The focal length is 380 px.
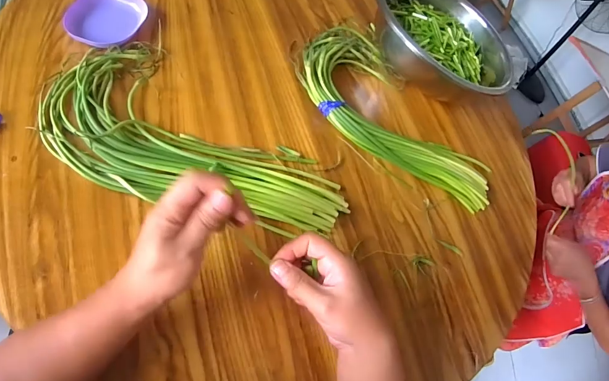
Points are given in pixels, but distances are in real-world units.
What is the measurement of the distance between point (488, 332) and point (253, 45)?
59.9cm

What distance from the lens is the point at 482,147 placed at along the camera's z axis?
70.8 cm

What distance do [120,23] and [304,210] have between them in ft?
1.354

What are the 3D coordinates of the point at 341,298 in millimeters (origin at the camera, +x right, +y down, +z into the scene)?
(35, 98, 336)

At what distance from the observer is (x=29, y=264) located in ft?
1.123

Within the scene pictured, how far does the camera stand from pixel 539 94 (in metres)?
3.221

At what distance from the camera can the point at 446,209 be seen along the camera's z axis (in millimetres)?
591

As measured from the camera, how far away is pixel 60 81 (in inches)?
17.26

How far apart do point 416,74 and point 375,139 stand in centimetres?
18.1

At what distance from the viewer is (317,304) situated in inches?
13.25

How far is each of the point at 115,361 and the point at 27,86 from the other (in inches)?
15.76

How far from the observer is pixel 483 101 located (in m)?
0.772

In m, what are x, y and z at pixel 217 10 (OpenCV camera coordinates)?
(-0.151, -0.319, 0.609)

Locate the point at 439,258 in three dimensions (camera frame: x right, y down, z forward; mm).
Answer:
(204, 104, 542)

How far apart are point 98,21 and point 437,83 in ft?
1.927

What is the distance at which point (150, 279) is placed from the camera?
0.290 m

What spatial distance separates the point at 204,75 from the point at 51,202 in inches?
11.38

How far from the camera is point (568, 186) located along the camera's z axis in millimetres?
625
